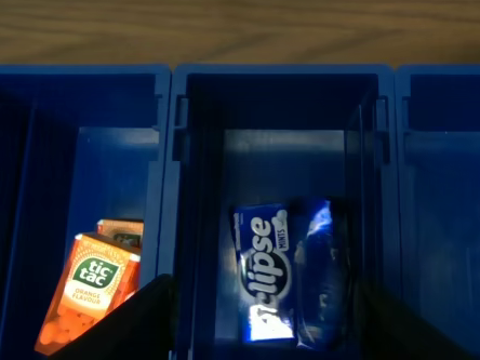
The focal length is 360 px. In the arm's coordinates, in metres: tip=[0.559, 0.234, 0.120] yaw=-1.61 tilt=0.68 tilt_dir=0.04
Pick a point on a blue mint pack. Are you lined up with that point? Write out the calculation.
Blue mint pack: at (283, 268)
Spot straight below the gripper: (283, 255)
Error right in the picture ≈ 0.001 m
Error up in the picture ≈ -0.007 m
Picture right, in the arm's axes = (cos(yaw), sin(yaw)) = (cos(-1.61), sin(-1.61)) = (-0.039, -0.999)
Picture up, in the arm's axes = (-sin(yaw), cos(yaw)) = (0.999, -0.039)
Move = error right · picture right + error up · picture up = 0.001 · (-0.039, -0.999) + (-0.007) · (0.999, -0.039) = (-0.007, -0.001) m
New position = tip + move = (0.559, 0.234) + (-0.007, -0.001) = (0.552, 0.233) m
Distance to move = √((-0.007)² + (-0.001)²) = 0.007 m
Lined up (within 0.02 m)? 0.007 < 0.02, so yes
